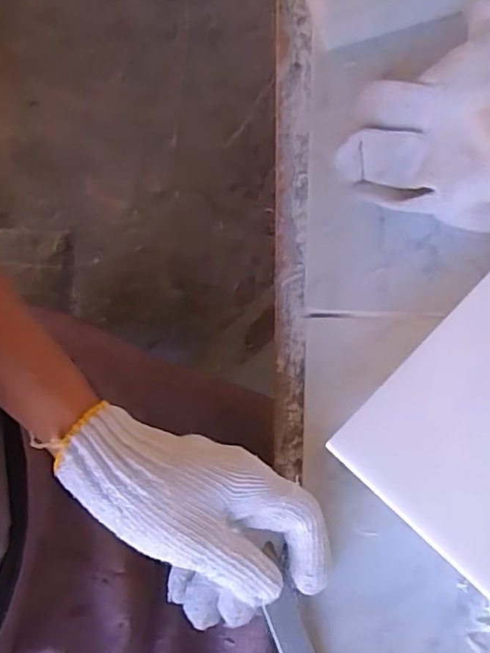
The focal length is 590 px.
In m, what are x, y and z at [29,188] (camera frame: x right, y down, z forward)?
(-0.461, -0.279, 1.378)

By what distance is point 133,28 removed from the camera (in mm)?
1574

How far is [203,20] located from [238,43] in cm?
10.5

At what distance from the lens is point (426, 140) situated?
371 millimetres

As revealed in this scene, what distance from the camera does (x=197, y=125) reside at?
1.436 meters

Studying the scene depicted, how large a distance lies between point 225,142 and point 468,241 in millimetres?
1090

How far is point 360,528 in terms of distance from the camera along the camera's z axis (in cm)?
32.1

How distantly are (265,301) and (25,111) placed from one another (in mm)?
715

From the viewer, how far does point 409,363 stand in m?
0.304

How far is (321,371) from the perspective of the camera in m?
0.366

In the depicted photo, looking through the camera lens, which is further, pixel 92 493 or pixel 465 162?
pixel 465 162

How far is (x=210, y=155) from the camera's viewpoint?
139.5 centimetres

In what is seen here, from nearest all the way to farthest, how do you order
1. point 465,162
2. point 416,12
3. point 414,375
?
point 414,375, point 465,162, point 416,12

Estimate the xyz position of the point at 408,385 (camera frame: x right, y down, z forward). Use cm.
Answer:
(8.5, 3.3, 30.1)

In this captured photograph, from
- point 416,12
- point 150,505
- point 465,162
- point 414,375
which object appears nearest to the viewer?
point 150,505

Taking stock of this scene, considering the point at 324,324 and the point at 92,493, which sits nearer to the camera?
the point at 92,493

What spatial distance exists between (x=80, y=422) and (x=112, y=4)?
5.130 feet

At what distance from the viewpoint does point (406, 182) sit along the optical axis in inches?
15.07

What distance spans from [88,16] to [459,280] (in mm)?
1515

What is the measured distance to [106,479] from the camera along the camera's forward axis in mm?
267

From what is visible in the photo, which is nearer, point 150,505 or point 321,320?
point 150,505

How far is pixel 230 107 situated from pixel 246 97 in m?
0.040

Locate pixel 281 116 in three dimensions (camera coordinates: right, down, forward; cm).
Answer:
(2.7, -14.0, 44.6)
